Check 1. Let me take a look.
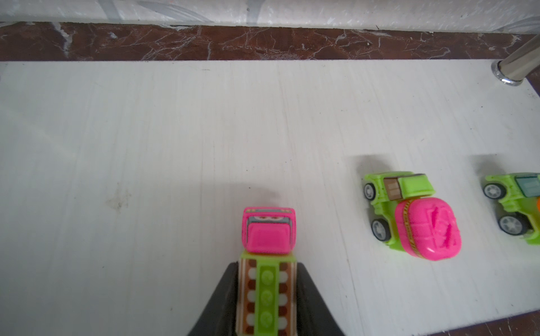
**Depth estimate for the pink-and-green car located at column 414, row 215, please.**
3.9 inches.

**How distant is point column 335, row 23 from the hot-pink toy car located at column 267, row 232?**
14.3 inches.

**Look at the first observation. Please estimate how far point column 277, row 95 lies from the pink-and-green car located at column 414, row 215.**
4.7 inches.

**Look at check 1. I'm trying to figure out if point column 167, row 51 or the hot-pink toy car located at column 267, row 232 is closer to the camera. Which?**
The hot-pink toy car located at column 267, row 232.

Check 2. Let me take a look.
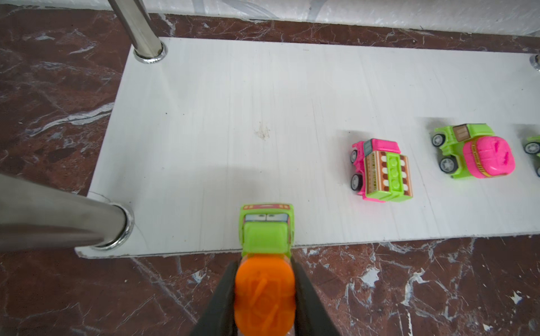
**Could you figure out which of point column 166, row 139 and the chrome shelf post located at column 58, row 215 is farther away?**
Point column 166, row 139.

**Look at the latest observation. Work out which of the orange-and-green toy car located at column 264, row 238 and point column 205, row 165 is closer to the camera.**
The orange-and-green toy car located at column 264, row 238.

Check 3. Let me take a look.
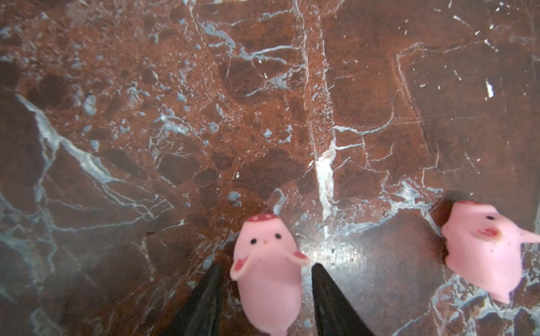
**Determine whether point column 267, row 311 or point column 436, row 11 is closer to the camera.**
Point column 267, row 311.

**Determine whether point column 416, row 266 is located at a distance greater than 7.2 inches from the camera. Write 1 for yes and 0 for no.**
0

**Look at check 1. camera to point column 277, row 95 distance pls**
6.2 inches.

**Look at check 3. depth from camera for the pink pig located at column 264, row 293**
3.2 inches.

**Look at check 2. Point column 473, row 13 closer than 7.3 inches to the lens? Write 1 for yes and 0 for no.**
0

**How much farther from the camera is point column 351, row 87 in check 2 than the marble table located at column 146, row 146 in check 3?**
3.9 inches.

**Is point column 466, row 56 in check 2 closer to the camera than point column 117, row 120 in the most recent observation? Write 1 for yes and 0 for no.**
0

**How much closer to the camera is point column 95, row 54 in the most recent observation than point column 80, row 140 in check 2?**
4.9 inches.

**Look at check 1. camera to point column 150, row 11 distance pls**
10.9 inches.

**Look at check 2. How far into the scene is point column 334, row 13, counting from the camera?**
13.8 inches.

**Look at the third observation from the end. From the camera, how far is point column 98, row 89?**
5.6 inches.

